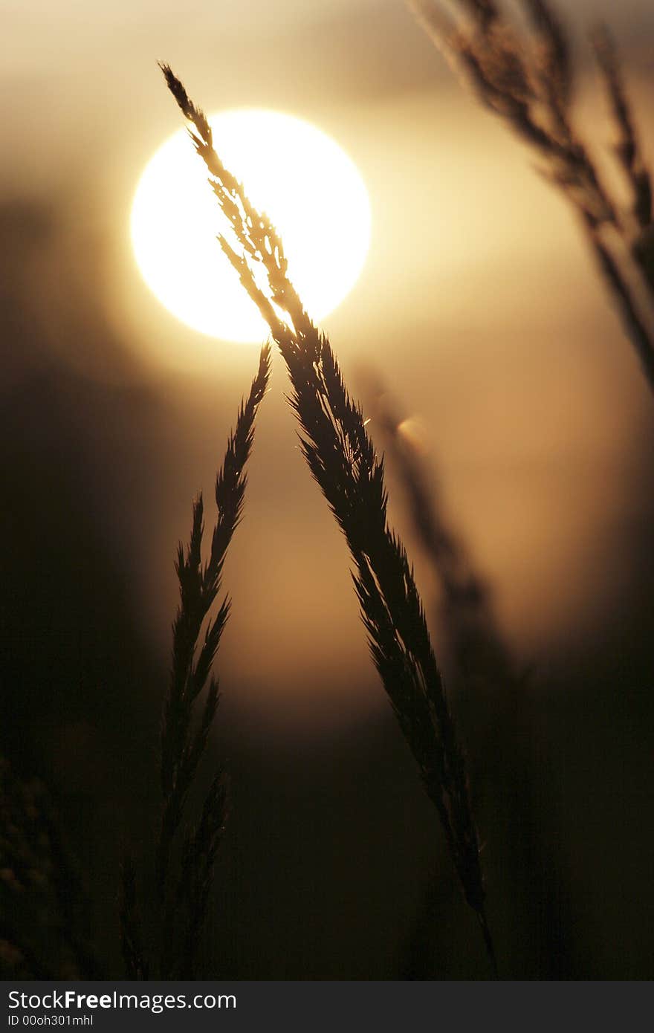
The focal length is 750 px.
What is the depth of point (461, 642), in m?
0.159
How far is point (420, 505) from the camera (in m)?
0.170
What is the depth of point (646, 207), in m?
0.146
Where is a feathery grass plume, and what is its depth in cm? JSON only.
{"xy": [354, 505], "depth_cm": 13.6}
